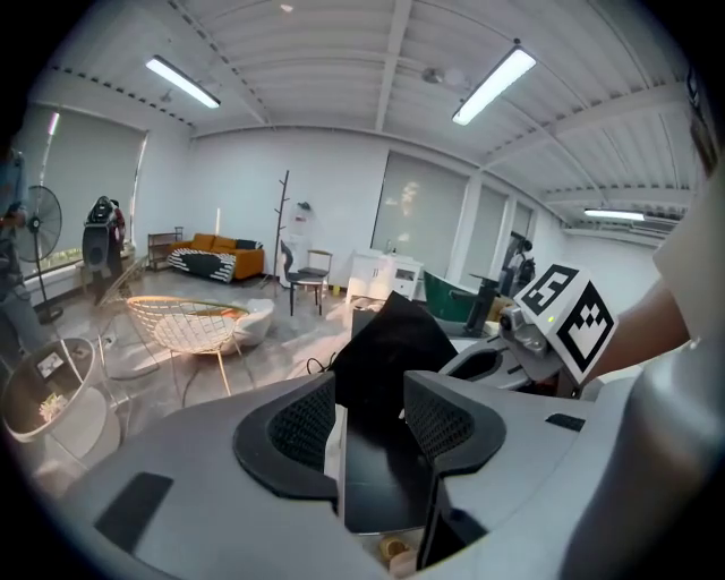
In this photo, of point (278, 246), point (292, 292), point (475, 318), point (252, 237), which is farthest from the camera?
point (252, 237)

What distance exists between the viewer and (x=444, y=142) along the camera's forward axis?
2.229m

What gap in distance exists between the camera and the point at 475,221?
9.742 feet

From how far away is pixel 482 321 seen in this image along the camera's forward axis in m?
0.509

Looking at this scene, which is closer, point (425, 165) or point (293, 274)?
point (293, 274)

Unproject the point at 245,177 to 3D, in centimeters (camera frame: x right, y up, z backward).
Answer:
(-216.3, 197.4, -232.1)

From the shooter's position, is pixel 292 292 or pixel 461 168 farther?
pixel 461 168

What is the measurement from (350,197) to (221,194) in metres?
2.427

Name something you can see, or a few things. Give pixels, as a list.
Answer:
- bag (385,351)

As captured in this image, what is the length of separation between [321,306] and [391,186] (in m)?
2.325

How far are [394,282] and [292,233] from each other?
69.46 inches

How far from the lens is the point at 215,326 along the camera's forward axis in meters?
0.674

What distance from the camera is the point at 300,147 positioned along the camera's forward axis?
228.9 cm

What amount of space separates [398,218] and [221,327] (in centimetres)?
292.0

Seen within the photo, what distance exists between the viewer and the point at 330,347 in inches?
59.42

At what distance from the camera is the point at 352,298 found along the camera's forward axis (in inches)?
107.14

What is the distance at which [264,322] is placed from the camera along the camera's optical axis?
3.787 ft

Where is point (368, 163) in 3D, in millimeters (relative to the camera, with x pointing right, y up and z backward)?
(7, 2097, -2492)
